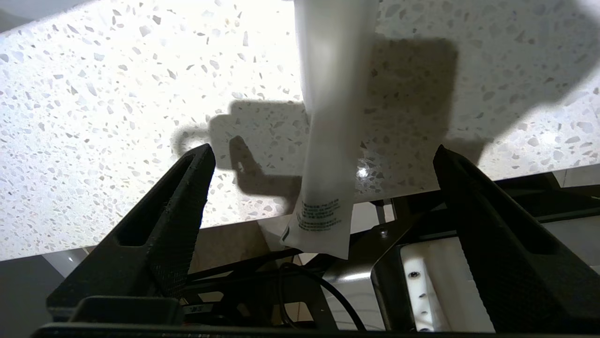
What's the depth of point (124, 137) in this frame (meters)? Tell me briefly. The z-distance from the camera to point (124, 137) is 0.162 m.
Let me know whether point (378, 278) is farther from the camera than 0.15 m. Yes
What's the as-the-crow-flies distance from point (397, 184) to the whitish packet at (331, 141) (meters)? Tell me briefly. Straight-line distance, point (397, 184) to the whitish packet at (331, 141): 0.053 m.
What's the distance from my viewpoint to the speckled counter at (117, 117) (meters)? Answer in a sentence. The camera sees the speckled counter at (117, 117) at a depth of 0.156 m.
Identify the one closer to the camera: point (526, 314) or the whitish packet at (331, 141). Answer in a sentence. Between point (526, 314) and the whitish packet at (331, 141), the one that comes first in depth is point (526, 314).
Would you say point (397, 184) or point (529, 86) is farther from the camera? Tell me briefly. For point (397, 184) versus point (529, 86), the deeper object is point (397, 184).
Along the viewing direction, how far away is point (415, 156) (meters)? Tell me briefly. The z-distance from the camera to point (415, 156) is 0.150 m.
